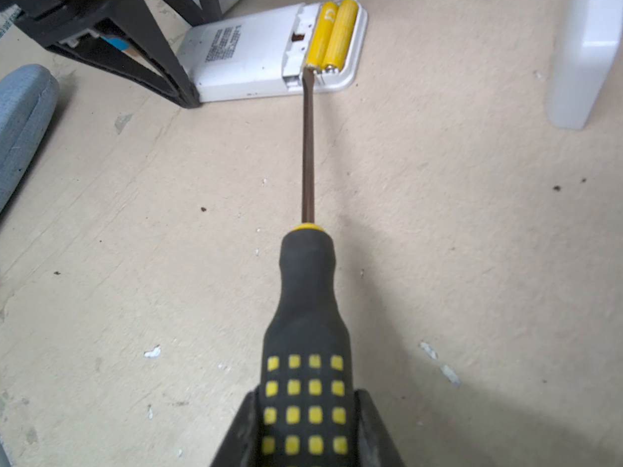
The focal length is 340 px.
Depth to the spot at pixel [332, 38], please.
Approx. 17.2 centimeters

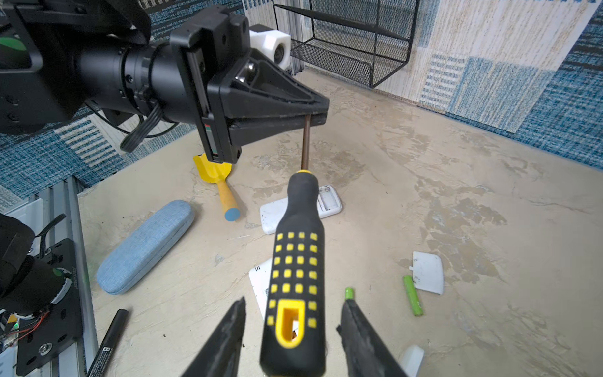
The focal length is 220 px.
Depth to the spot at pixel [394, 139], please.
Approx. 47.5 centimeters

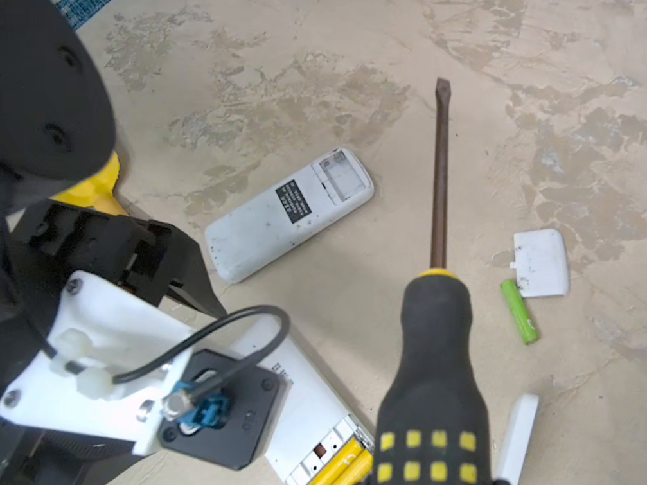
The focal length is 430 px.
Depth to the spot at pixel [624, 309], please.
Approx. 24.9 centimeters

